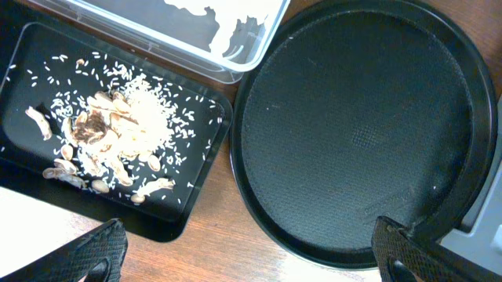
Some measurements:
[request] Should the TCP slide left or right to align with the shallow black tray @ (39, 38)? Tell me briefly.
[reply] Confirmed: left.
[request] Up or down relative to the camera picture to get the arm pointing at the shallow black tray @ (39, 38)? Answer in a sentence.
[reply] It's up.
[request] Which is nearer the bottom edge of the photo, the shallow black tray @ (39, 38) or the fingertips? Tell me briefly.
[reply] The fingertips are closer to the bottom edge than the shallow black tray @ (39, 38).
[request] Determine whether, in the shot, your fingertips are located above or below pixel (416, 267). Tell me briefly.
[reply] The fingertips appear above pixel (416, 267) in the shot.
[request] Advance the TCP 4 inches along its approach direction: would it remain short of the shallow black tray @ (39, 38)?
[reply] Yes
